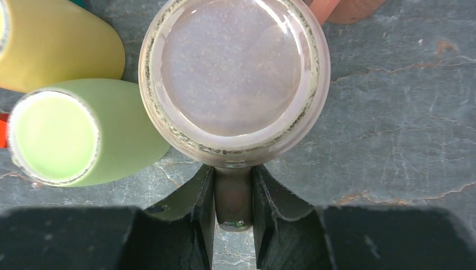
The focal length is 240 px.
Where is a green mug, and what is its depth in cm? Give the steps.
Location: (85, 138)
Opposite edges: (72, 80), (98, 183)
Size in the image = √((98 - 72)² + (183 - 80)²) = 106 px
Actual size ≈ 6.5 cm
Distance = focal length × actual size / size in the image = 240 × 6.5 / 106 = 14.7 cm
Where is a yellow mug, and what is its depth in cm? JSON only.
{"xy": [62, 46], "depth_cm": 16.0}
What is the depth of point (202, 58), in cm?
10.1
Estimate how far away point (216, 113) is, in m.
0.102
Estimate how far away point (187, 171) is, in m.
0.241
